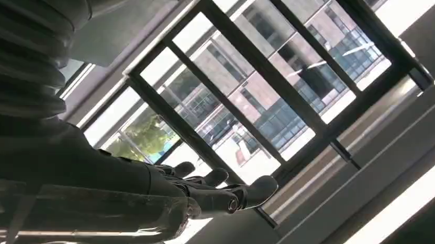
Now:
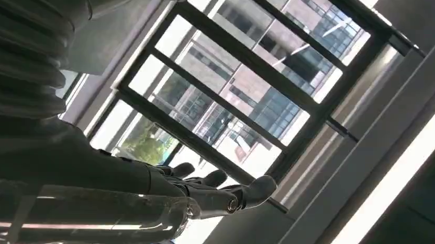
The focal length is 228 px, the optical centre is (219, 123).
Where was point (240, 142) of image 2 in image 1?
[241, 146]
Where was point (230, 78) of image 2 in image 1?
[243, 81]
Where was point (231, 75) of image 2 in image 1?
[244, 78]
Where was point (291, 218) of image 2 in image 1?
[278, 234]
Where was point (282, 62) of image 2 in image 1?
[298, 74]
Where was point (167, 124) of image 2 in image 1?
[171, 118]
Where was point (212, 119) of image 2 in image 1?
[218, 118]
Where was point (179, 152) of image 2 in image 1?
[180, 146]
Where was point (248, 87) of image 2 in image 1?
[259, 93]
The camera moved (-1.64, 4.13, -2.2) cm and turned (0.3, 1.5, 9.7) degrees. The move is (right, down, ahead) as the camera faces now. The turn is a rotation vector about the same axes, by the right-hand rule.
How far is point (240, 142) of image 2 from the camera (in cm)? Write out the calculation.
Match in image 1: (241, 146)
Lens distortion: small
With the camera's turn undone = (241, 146) rotated by (-0.3, -1.5, -9.7) degrees = (239, 144)
Shift in y = 144 - 142 = 2 px, too small to triangulate
Depth ≈ 262.6 cm
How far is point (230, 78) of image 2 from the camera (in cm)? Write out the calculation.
Match in image 1: (243, 81)
Lens distortion: small
With the camera's turn undone = (243, 81) rotated by (-0.3, -1.5, -9.7) degrees = (230, 79)
Shift in y = 79 - 78 = 1 px, too small to triangulate
Depth ≈ 259.3 cm
